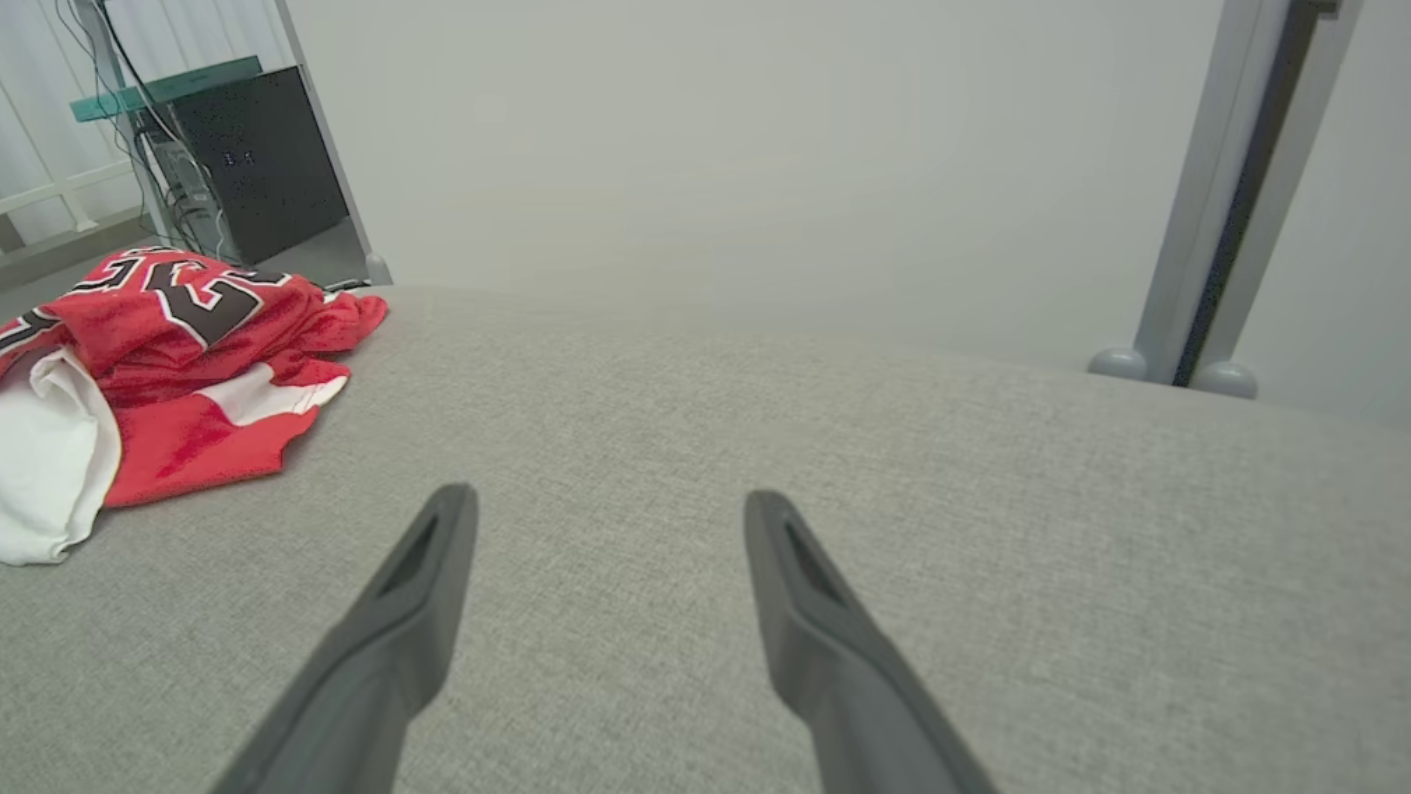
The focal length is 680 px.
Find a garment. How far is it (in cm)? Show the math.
Pixel: (137, 396)
Endpoints: (54, 302), (137, 502)
Size in pixels = √((137 - 54)² + (502 - 302)²) = 217 px
True size ≈ 10.3 cm
Distance = focal length · true size / size in pixels = 680 · 10.3 / 217 = 32.3 cm
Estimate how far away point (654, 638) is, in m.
0.201
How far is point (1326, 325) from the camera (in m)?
0.442
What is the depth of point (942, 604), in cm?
19.6
